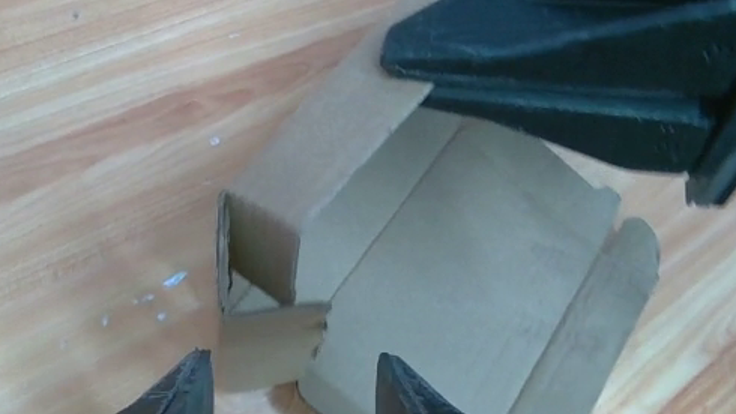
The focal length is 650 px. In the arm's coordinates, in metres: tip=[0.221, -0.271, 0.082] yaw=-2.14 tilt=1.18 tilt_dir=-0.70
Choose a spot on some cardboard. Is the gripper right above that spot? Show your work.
Cardboard: pixel (421, 243)
Where the gripper would land: (223, 399)
Error right in the picture: about 0.076 m
Error up in the picture: about 0.064 m
Picture right, in the arm's axes = (cos(yaw), sin(yaw)) = (cos(-2.14), sin(-2.14)) = (-0.539, -0.842)
Picture up, in the arm's axes = (-sin(yaw), cos(yaw)) = (0.842, -0.539)
Move = error right * picture right + error up * picture up = 0.076 * (-0.539, -0.842) + 0.064 * (0.842, -0.539) = (0.013, -0.098) m
New position = tip + move = (0.221, -0.271) + (0.013, -0.098) = (0.234, -0.369) m
Distance to move = sqrt(0.013^2 + (-0.098)^2) = 0.099 m
Lined up (within 0.02 m)? 0.099 >= 0.02, so no
